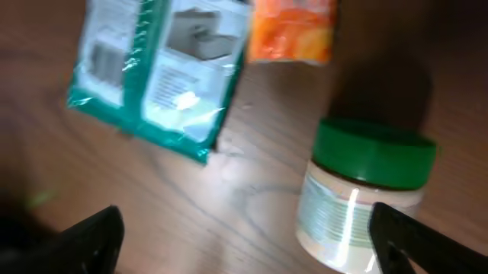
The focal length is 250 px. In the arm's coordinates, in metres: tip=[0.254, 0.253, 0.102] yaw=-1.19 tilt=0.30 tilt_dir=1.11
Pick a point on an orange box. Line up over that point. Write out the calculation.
Orange box: at (293, 30)
Spot straight below the gripper: (271, 150)
Offset right in the picture ≈ 0.015 m
Offset up in the picture ≈ 0.084 m
Picture right, in the arm's axes = (cos(yaw), sin(yaw)) = (cos(-1.19), sin(-1.19)) = (0.372, -0.928)
Picture up, in the arm's axes = (-sin(yaw), cos(yaw)) = (0.928, 0.372)
Move = offset right · picture right + offset up · picture up = 0.015 · (0.372, -0.928) + 0.084 · (0.928, 0.372) = (0.084, 0.017) m
Goal = tip + move = (0.254, 0.253) + (0.084, 0.017) = (0.338, 0.270) m
Distance to move = √(0.084² + 0.017²) = 0.086 m
Lined up to begin with (within 0.02 m)? 0.086 ≥ 0.02, so no
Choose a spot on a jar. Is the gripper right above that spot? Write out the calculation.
Jar: at (364, 193)
Spot straight below the gripper: (271, 150)
Offset right in the picture ≈ 0.056 m
Offset up in the picture ≈ -0.003 m
Picture right, in the arm's axes = (cos(yaw), sin(yaw)) = (cos(-1.19), sin(-1.19)) = (0.372, -0.928)
Picture up, in the arm's axes = (-sin(yaw), cos(yaw)) = (0.928, 0.372)
Move = offset right · picture right + offset up · picture up = 0.056 · (0.372, -0.928) + (-0.003) · (0.928, 0.372) = (0.018, -0.053) m
Goal = tip + move = (0.254, 0.253) + (0.018, -0.053) = (0.272, 0.200) m
Distance to move = √(0.018² + (-0.053)²) = 0.056 m
Lined up (within 0.02 m)? 0.056 ≥ 0.02, so no
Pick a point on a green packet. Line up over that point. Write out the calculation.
Green packet: at (156, 76)
Spot straight below the gripper: (271, 150)
Offset right in the picture ≈ -0.088 m
Offset up in the picture ≈ 0.059 m
Picture right, in the arm's axes = (cos(yaw), sin(yaw)) = (cos(-1.19), sin(-1.19)) = (0.372, -0.928)
Picture up, in the arm's axes = (-sin(yaw), cos(yaw)) = (0.928, 0.372)
Move = offset right · picture right + offset up · picture up = -0.088 · (0.372, -0.928) + 0.059 · (0.928, 0.372) = (0.022, 0.104) m
Goal = tip + move = (0.254, 0.253) + (0.022, 0.104) = (0.276, 0.357) m
Distance to move = √(0.022² + 0.104²) = 0.106 m
Lined up to begin with (within 0.02 m)? 0.106 ≥ 0.02, so no
